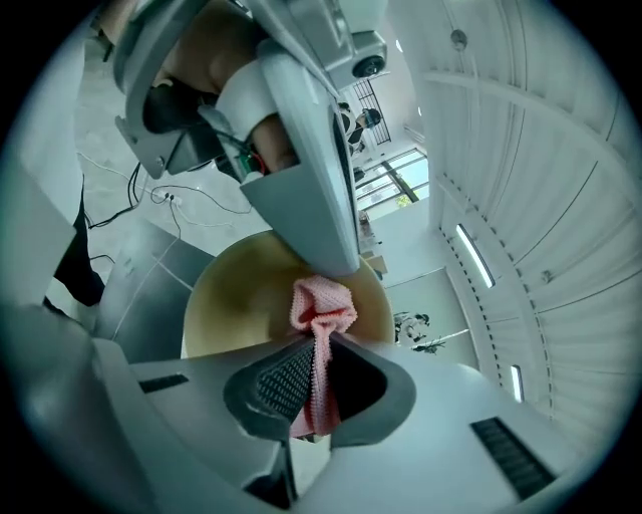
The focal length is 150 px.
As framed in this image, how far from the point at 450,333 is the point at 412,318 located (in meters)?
1.085

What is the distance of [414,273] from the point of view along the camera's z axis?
3940 mm

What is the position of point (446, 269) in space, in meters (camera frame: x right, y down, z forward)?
(3.358, 0.320, 3.464)

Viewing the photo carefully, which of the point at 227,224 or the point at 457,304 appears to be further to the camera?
the point at 457,304

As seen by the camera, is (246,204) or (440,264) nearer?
(246,204)

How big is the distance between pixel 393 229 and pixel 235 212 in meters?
4.593

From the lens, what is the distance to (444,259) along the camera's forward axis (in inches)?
141.12

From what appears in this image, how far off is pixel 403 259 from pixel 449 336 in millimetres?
2476

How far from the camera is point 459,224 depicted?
2110 mm

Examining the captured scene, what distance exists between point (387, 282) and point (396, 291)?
0.371 metres

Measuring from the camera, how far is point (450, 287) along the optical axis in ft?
10.992

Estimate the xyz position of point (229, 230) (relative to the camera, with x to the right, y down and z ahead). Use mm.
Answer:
(-956, -278, 1377)

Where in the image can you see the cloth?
(322, 309)

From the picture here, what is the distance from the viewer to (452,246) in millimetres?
3390

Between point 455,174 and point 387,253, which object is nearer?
point 455,174

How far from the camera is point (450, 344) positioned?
280.3cm

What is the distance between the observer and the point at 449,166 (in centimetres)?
206.5

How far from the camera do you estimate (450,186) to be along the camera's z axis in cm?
221.1
